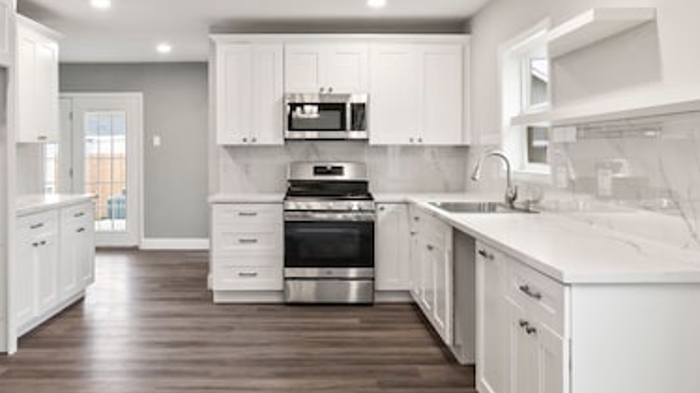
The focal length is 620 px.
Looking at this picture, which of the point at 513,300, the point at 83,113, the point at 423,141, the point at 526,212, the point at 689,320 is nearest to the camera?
the point at 689,320

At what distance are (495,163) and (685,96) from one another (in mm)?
3008

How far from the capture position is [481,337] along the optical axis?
293 centimetres

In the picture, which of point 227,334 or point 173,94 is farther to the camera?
point 173,94

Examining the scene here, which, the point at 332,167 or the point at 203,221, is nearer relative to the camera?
the point at 332,167

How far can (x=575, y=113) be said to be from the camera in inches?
99.1

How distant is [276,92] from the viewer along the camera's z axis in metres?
5.34

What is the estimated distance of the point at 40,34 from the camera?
467 centimetres

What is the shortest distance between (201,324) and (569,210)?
264cm

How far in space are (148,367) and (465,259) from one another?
1.92m

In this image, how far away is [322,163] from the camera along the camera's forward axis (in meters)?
5.55

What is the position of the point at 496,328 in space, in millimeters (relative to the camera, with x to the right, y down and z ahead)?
(616, 554, 2672)

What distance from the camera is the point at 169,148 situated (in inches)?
309

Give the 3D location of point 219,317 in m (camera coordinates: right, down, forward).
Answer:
(-0.99, 0.91, 4.67)

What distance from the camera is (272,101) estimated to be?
210 inches

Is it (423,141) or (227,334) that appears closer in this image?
(227,334)

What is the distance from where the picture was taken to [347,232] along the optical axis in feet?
16.4

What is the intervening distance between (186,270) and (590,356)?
5.18 meters

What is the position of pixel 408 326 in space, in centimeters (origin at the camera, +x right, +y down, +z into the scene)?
(41, 92, 448)

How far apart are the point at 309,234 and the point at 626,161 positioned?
9.06 ft

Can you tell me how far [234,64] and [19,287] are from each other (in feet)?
8.13

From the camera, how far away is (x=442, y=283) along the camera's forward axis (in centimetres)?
392

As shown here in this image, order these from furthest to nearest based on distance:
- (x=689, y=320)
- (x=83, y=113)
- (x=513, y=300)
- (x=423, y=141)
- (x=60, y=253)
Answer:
(x=83, y=113) → (x=423, y=141) → (x=60, y=253) → (x=513, y=300) → (x=689, y=320)
